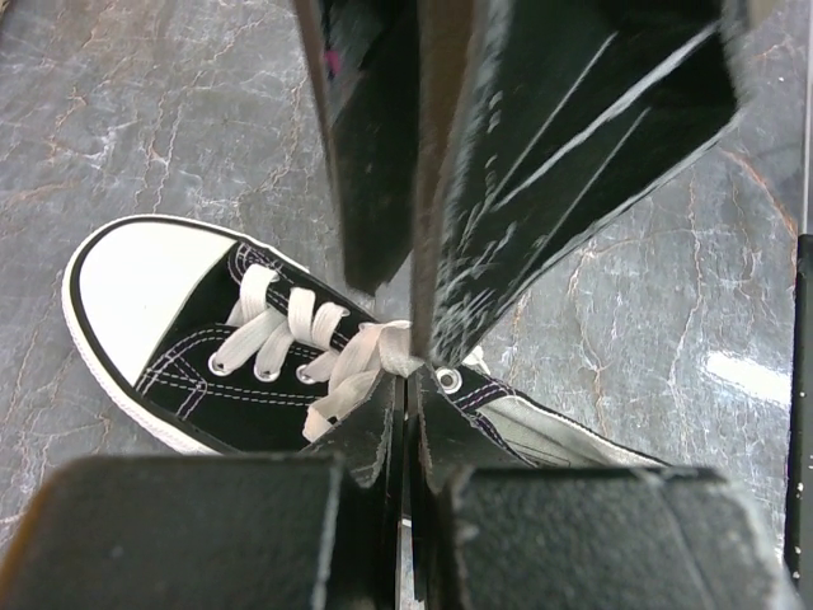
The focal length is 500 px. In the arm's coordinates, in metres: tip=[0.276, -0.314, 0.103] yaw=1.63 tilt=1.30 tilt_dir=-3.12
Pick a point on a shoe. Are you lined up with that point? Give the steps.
Shoe: pixel (207, 333)
Going straight down, the gripper lands at: (409, 369)
Gap right in the picture ≈ -0.071 m
Gap up in the picture ≈ 0.024 m
Picture right, in the arm's axes = (cos(yaw), sin(yaw)) = (cos(1.63), sin(1.63)) = (-0.059, 0.998)
Picture up, in the arm's axes = (-sin(yaw), cos(yaw)) = (-0.998, -0.059)
Move = gap right × picture right + gap up × picture up = -0.071 × (-0.059, 0.998) + 0.024 × (-0.998, -0.059) = (-0.020, -0.072) m
Goal = tip + move = (0.276, -0.314) + (-0.020, -0.072) = (0.256, -0.386) m
Length of the move = √((-0.020)² + (-0.072)²) = 0.075 m
Lined up (within 0.02 m)? 0.075 ≥ 0.02, so no
